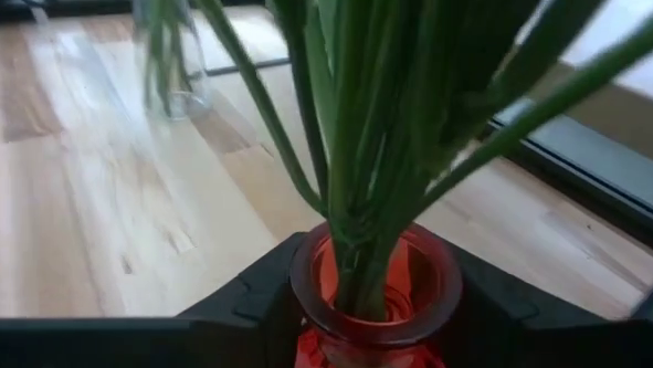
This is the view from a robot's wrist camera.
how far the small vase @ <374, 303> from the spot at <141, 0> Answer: 0.289 meters.
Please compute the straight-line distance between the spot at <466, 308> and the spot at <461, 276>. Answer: 0.007 meters.
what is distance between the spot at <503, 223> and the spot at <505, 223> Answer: 0.002 meters.
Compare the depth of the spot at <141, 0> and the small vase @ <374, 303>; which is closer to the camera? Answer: The small vase @ <374, 303>.
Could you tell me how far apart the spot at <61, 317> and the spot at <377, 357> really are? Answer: 0.178 meters.
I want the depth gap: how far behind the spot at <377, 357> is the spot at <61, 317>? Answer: 0.101 meters.
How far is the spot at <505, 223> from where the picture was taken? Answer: 0.258 meters.
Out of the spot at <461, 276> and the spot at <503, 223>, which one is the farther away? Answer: The spot at <503, 223>.
